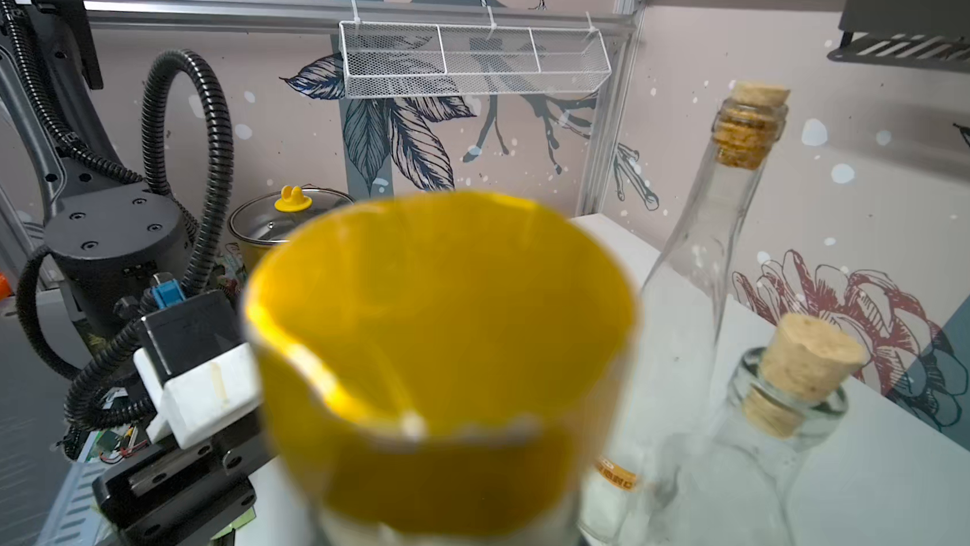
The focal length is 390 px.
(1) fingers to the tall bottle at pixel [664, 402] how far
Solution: 20.9 centimeters
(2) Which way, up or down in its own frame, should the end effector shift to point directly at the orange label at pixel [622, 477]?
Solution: down
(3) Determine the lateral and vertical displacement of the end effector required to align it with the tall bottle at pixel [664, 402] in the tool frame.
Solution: 13.7 centimeters right; 9.9 centimeters down
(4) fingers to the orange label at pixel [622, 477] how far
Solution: 24.1 centimeters
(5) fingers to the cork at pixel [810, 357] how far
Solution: 11.6 centimeters
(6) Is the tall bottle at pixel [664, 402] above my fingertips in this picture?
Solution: yes
